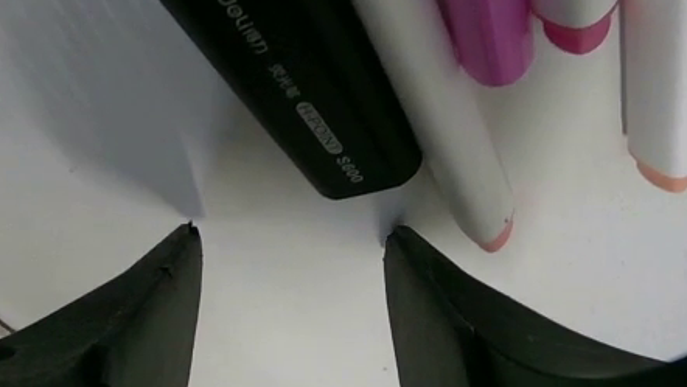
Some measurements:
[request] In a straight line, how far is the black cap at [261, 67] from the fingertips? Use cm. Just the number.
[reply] 6
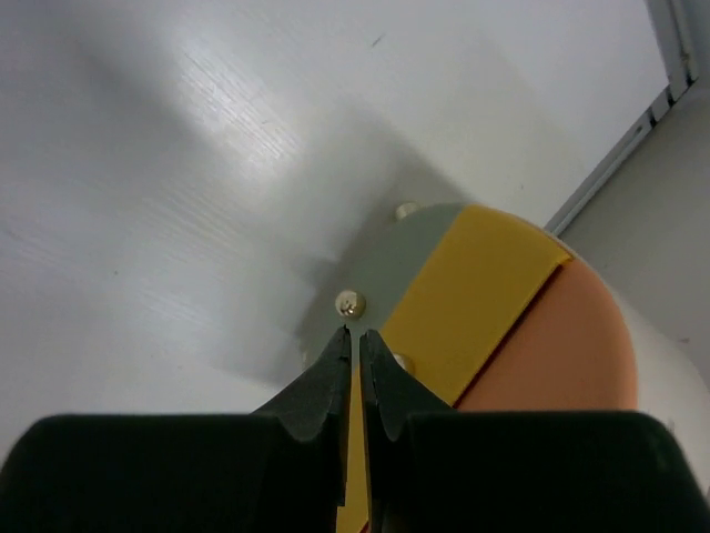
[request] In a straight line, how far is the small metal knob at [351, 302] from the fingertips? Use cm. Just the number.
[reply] 18
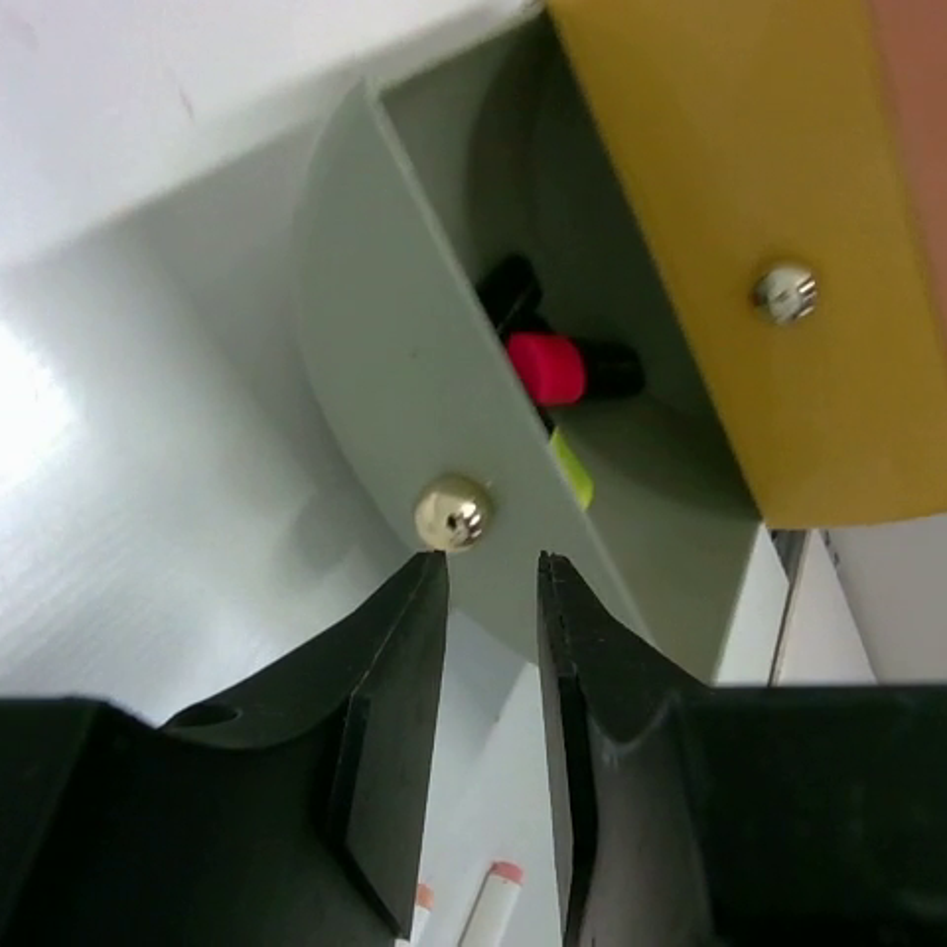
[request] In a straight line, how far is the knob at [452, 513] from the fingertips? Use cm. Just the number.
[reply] 7
